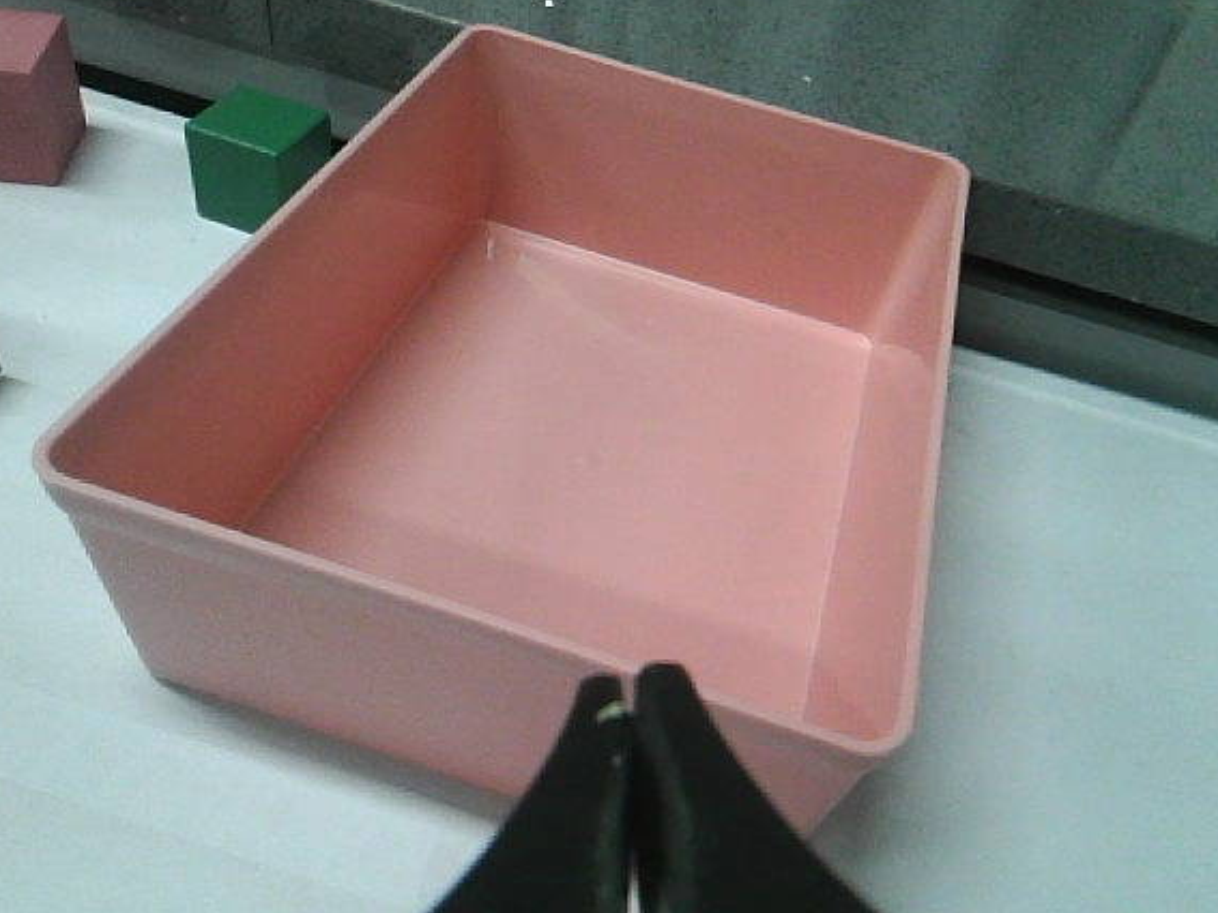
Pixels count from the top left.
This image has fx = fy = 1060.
Prompt: Does the pink cube at <16, 117> appear somewhere other than right of the photo's centre?
Response: Yes

Prompt: To put the pink cube at <16, 117> dead centre, is aiming the camera a bit more to the right the correct fix?
Response: No

